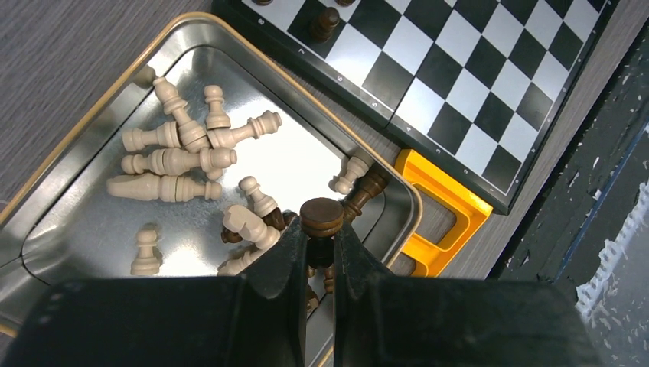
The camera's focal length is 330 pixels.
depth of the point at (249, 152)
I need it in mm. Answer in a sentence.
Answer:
The camera is separated from the point at (249, 152) by 231 millimetres.
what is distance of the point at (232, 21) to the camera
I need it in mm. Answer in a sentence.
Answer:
From the viewpoint of this photo, the point at (232, 21) is 214 millimetres away.
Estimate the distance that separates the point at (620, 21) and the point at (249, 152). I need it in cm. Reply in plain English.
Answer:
Straight-line distance, the point at (620, 21) to the point at (249, 152): 39.2 centimetres.
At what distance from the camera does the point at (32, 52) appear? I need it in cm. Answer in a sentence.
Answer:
The distance from the camera to the point at (32, 52) is 19.3 centimetres.
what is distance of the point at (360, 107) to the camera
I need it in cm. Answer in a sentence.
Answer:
The z-distance from the camera to the point at (360, 107) is 24.1 centimetres.
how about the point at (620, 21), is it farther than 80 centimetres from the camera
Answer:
no
